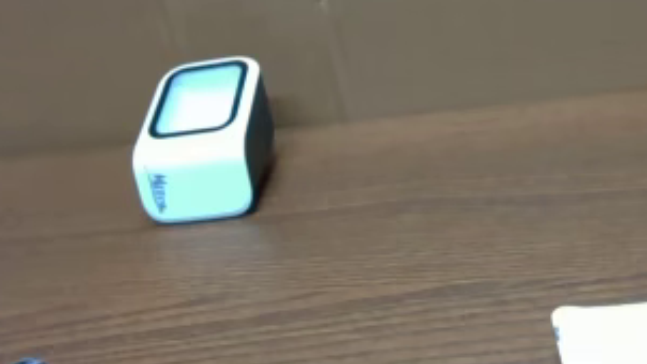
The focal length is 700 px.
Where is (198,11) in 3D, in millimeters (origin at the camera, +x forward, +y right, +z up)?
(647, -114, 158)

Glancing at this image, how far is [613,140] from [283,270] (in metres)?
0.266

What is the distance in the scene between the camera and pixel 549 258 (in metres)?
0.408

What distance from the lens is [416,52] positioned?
0.612 m

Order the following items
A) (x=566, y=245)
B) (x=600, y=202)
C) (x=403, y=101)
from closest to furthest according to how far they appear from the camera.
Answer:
(x=566, y=245) < (x=600, y=202) < (x=403, y=101)

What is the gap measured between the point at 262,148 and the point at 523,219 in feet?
0.734

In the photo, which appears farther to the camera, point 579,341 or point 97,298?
point 97,298

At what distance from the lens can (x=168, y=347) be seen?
41.9 cm

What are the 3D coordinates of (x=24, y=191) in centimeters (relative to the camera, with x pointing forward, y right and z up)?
(67.8, -27.6, -0.8)

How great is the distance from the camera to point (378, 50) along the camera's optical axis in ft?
2.035

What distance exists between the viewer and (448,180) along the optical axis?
51.6 cm

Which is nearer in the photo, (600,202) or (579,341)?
(579,341)

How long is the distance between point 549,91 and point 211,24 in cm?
31.5

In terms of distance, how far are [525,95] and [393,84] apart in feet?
0.395

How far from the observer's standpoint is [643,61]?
0.563 metres

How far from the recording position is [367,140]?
2.003 feet

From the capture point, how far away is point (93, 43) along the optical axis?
27.26 inches

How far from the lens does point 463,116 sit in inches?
24.02

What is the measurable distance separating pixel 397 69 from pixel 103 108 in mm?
308

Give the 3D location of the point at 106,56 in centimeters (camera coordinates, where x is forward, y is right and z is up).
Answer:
(69.6, -21.0, 12.4)

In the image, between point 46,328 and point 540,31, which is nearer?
point 46,328

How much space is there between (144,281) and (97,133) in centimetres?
30.3

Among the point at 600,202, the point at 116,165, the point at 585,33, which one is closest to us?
the point at 600,202
